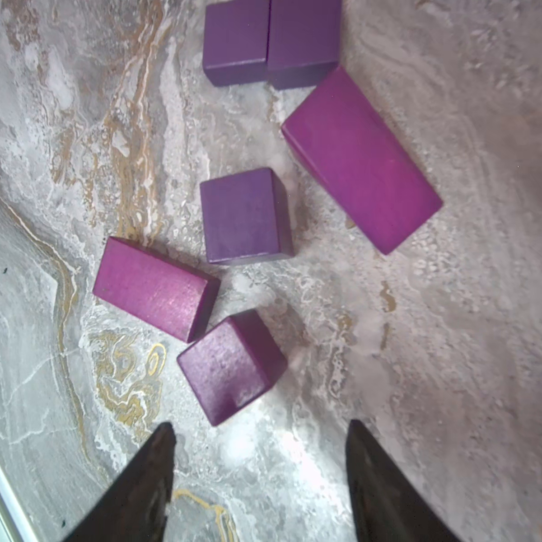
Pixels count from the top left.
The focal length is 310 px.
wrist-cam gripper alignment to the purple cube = Left 1.0 cm, up 0.6 cm.
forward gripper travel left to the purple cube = 2.4 cm.
